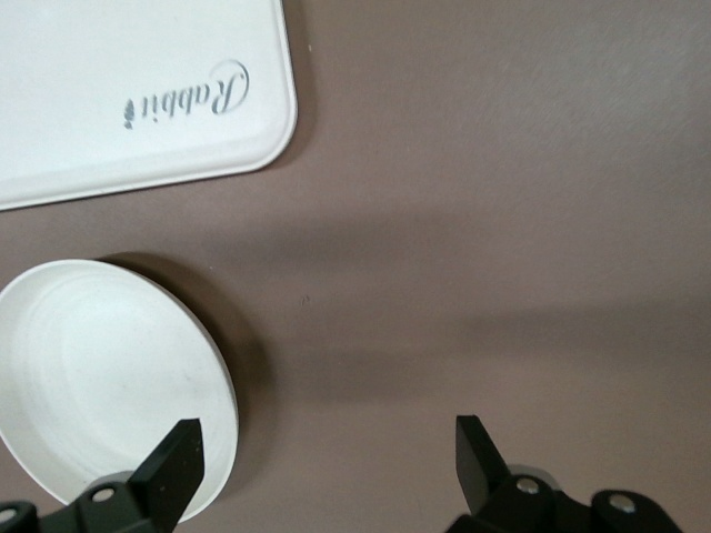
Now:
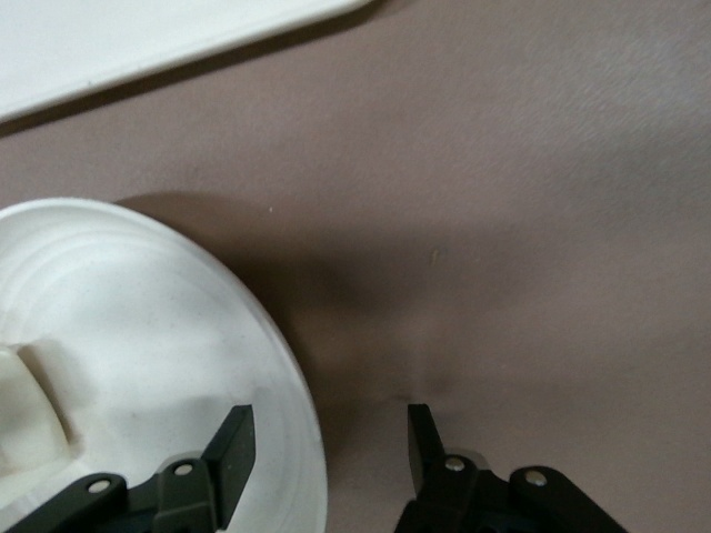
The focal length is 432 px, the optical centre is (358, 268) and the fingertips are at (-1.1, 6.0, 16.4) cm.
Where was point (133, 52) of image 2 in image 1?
[129, 173]
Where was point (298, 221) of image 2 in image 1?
[227, 275]
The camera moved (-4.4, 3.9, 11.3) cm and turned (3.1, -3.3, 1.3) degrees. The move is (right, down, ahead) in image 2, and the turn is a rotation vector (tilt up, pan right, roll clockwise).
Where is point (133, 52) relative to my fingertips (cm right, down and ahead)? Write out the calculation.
Same point in image 1: (129, 173)
Lens distortion: small
Without the rotation = (129, 173) rotated by (-3.1, 3.3, -1.3) degrees = (160, 204)
Disparity in y = 204 - 52 = 152 px
Pixels from centre = 204 - 268 = -64 px
Depth = (focal length * move down - pixels from centre * move ahead) / disparity = (432 * 3.9 - (-64) * 11.3) / 152 = (1684.8 - (-723.2)) / 152 = 2408 / 152 = 15.8 cm
Right of the camera = (x - centre x) * depth / focal length = (133 - 358) * 15.8 / 432 = -8.2 cm
Down from the camera = (y - centre y) * depth / focal length = (52 - 268) * 15.8 / 432 = -7.9 cm
From the fingertips = (right, down, depth) - fingertips = (-8.2, -7.9, 15.8) - (-1.1, 6.0, 16.4) = (-7.1, -13.9, -0.6) cm
Would closing now pinch that exact spot? no
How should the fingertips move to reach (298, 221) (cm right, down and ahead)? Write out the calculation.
Same point in image 1: (227, 275)
Lens distortion: small
Without the rotation = (227, 275) rotated by (-3.1, 3.3, -1.3) degrees = (254, 301)
Disparity in y = 301 - 221 = 80 px
Pixels from centre = 301 - 268 = 33 px
Depth = (focal length * move down - pixels from centre * move ahead) / disparity = (432 * 3.9 - 33 * 11.3) / 80 = (1684.8 - 372.9) / 80 = 1311.9 / 80 = 16.4 cm
Right of the camera = (x - centre x) * depth / focal length = (298 - 358) * 16.4 / 432 = -2.3 cm
Down from the camera = (y - centre y) * depth / focal length = (221 - 268) * 16.4 / 432 = -1.8 cm
From the fingertips = (right, down, depth) - fingertips = (-2.3, -1.8, 16.4) - (-1.1, 6.0, 16.4) = (-1.2, -7.8, 0.0) cm
Would closing now pinch that exact spot? no
